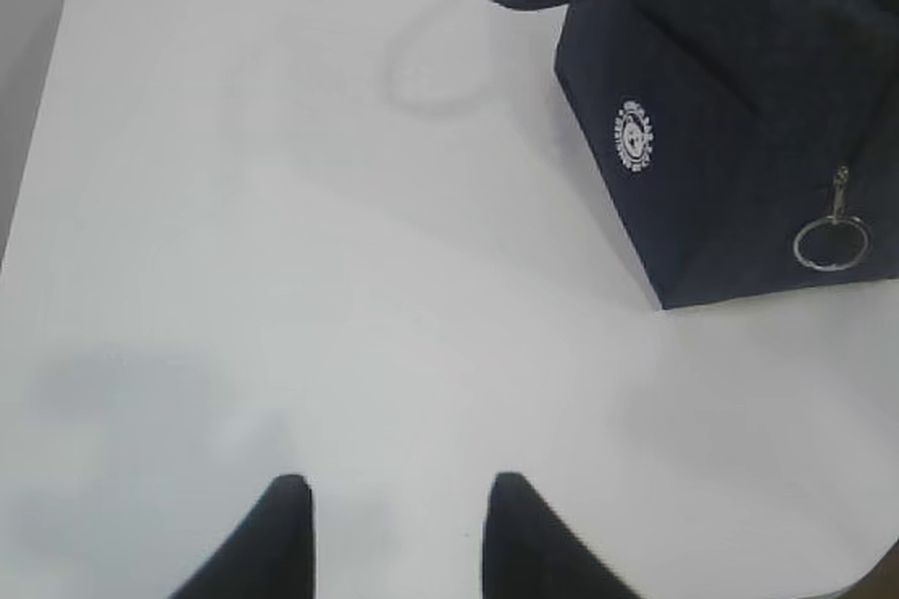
1. Which way should the wrist camera pan, right or left, to push the bag seen at column 731, row 87 out of the image soonest? Answer in JSON.
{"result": "left"}
2. Suppose you stand behind the camera facing the same way. Which shoulder, right or left, is the bag seen at column 731, row 87 farther from? Answer in JSON.
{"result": "left"}
